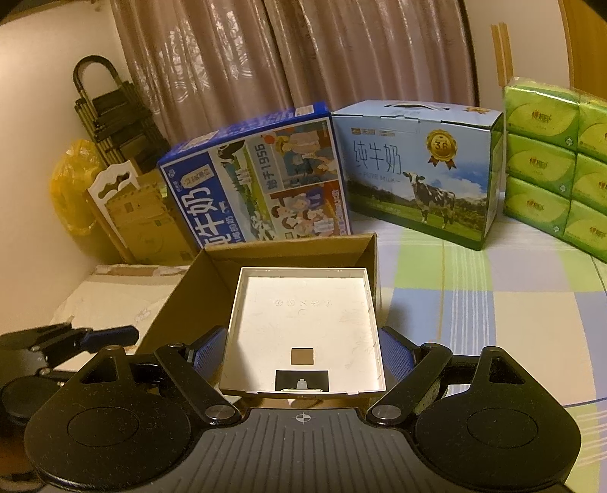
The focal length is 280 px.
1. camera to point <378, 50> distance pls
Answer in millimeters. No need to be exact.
Approximately 960 millimetres.
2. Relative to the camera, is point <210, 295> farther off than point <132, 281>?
No.
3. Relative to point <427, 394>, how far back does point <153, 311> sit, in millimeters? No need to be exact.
Approximately 848 millimetres.
